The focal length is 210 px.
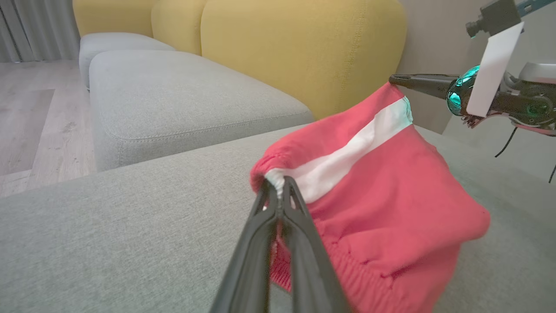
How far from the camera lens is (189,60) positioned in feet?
3.161

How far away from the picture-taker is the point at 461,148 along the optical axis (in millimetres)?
444

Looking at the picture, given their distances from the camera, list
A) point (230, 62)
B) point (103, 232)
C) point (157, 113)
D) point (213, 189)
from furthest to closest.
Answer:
point (230, 62), point (157, 113), point (213, 189), point (103, 232)

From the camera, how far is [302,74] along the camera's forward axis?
0.733 meters

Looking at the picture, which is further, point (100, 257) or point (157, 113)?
point (157, 113)

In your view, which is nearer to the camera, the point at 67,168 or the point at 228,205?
the point at 228,205

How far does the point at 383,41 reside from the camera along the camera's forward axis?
628 mm

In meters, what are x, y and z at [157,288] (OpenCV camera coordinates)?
(-0.079, 0.080, 0.136)

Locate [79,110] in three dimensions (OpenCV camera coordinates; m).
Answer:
(-1.195, -0.335, 1.232)

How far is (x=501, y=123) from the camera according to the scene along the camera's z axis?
0.774 m

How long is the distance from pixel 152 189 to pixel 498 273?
1.121 ft

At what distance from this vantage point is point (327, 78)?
0.666m

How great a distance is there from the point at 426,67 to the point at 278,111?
569 mm

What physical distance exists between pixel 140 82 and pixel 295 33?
513 millimetres

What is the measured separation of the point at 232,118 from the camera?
504 mm

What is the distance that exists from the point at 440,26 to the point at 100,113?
3.314ft

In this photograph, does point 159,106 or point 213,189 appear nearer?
point 213,189

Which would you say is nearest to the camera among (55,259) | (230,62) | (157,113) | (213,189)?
(55,259)

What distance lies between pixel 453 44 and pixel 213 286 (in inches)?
36.06

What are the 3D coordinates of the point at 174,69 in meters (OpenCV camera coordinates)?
(-0.357, -0.334, 0.727)

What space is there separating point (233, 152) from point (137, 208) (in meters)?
0.138

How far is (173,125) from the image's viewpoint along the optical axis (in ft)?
1.429

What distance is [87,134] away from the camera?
40.08 inches
